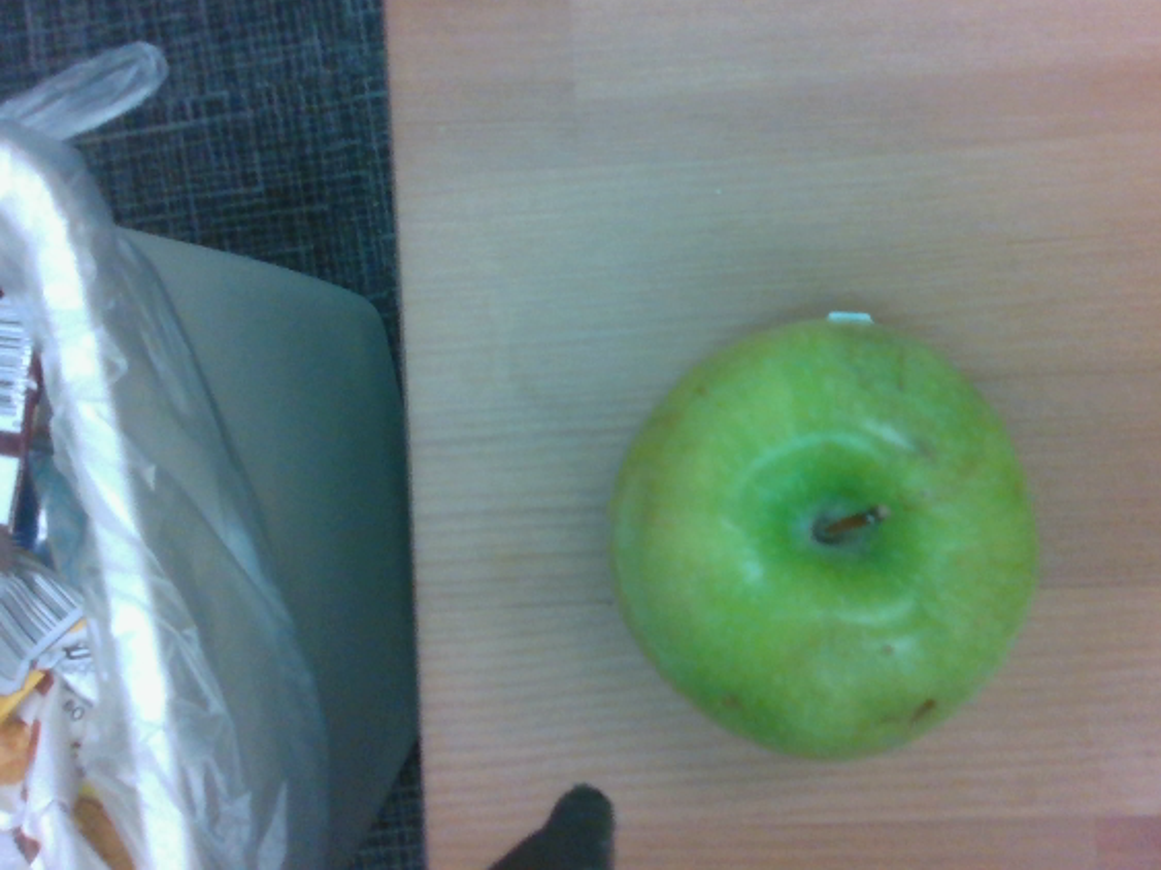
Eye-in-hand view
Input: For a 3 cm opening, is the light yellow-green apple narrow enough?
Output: no
